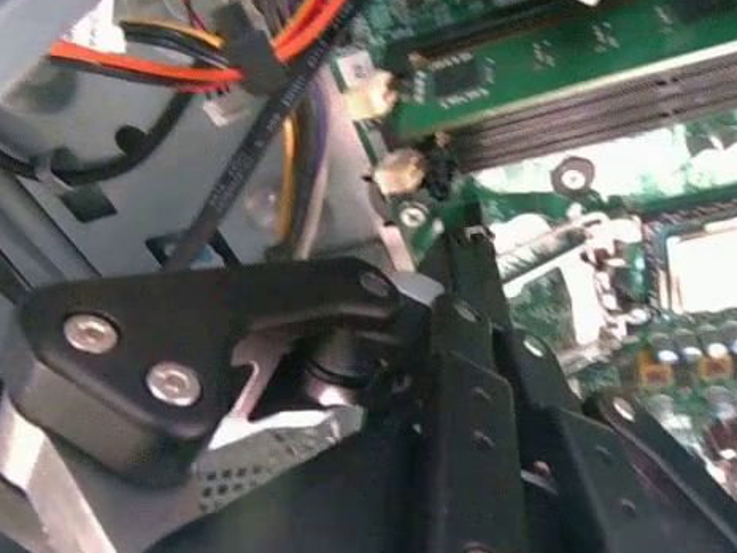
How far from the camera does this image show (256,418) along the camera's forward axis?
0.351 ft

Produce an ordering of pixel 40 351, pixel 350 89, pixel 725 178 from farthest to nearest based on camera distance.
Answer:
pixel 725 178
pixel 350 89
pixel 40 351

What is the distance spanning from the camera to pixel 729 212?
0.536 ft

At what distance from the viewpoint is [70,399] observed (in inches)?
2.68

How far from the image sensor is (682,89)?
0.139 m

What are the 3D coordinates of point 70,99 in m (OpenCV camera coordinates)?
(-0.080, -0.048, 0.169)

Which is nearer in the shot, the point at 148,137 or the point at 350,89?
the point at 350,89

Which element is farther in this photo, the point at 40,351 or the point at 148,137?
the point at 148,137

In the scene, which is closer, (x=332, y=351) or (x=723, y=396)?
(x=332, y=351)

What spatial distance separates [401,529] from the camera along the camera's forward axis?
0.230ft

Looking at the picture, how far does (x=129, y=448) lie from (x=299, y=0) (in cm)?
9.5

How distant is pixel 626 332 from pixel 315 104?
12.2 cm

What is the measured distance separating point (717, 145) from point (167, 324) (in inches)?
5.38

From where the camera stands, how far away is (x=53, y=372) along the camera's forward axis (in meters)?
0.067

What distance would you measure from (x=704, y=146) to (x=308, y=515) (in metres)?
0.134

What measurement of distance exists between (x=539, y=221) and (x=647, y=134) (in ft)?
0.118

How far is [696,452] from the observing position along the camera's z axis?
0.246 metres

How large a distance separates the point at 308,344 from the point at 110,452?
43 millimetres

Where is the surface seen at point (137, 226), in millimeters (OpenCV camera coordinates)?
(-73, -16, 200)

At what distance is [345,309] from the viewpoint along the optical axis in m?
0.105

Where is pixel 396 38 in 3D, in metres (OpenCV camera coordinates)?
(0.006, -0.053, 0.141)

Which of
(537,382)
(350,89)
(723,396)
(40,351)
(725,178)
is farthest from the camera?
(723,396)

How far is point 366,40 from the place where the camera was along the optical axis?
141 millimetres
